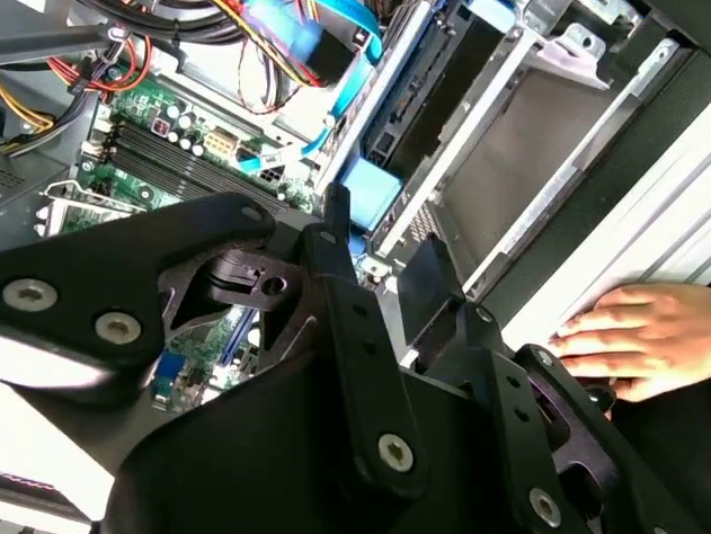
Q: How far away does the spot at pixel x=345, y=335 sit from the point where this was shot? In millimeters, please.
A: 82 mm.
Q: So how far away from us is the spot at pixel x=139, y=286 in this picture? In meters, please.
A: 0.073 m.
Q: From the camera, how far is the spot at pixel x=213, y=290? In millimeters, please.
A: 103 mm.
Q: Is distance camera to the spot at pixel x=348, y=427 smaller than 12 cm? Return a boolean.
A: True
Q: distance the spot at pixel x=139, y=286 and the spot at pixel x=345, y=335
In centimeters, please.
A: 3.6 cm.
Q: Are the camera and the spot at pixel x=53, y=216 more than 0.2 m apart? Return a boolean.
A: True
